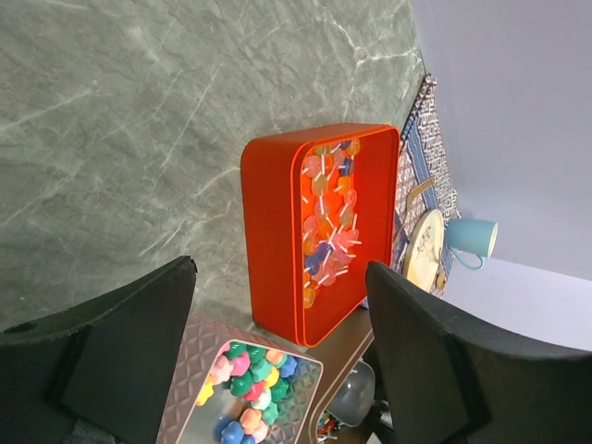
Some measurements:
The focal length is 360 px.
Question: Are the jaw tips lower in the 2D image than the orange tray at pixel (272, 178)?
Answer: Yes.

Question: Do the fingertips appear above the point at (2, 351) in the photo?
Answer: Yes.

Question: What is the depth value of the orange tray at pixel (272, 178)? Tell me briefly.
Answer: About 27.4 centimeters.

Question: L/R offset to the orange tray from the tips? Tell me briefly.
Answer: Something like 1.3 centimeters to the left.

